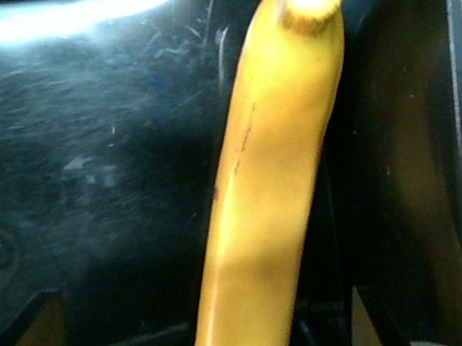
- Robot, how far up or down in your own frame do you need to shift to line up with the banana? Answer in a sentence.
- The gripper-frame vertical offset from the gripper line to the banana comes out to 4cm up.
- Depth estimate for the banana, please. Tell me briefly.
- The picture puts the banana at a depth of 18cm.
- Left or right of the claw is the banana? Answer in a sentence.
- Relative to the gripper, the banana is on the right.
